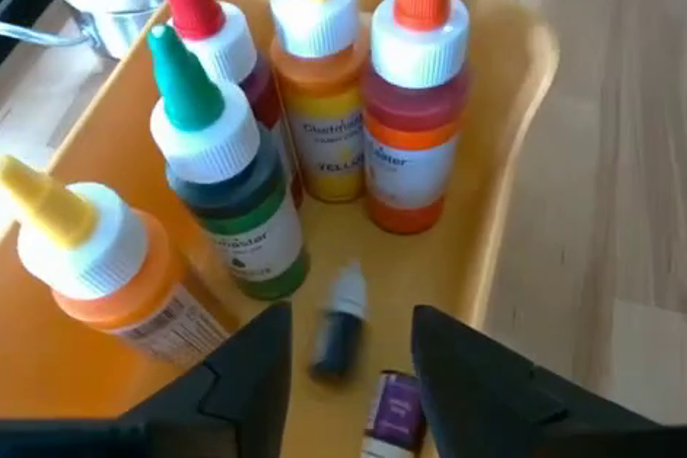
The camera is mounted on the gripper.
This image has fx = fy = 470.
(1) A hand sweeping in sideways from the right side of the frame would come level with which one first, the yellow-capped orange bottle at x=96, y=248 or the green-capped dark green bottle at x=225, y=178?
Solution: the green-capped dark green bottle
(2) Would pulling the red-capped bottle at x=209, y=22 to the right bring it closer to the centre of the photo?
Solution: yes
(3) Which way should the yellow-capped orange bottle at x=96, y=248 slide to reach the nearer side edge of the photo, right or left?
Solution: left
